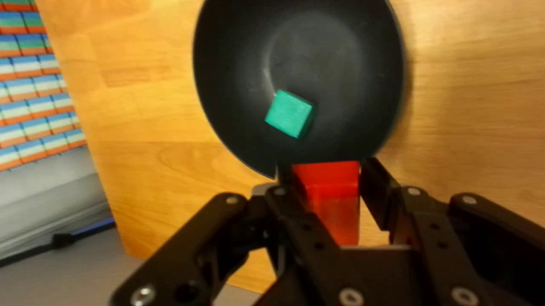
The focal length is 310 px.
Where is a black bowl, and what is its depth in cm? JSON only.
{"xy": [341, 76], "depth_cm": 27.3}
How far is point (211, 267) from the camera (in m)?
0.096
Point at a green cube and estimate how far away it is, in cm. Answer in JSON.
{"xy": [290, 114], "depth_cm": 28.4}
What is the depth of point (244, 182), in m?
0.382
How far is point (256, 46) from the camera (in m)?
0.293
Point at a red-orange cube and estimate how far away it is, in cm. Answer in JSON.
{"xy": [334, 186], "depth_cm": 14.5}
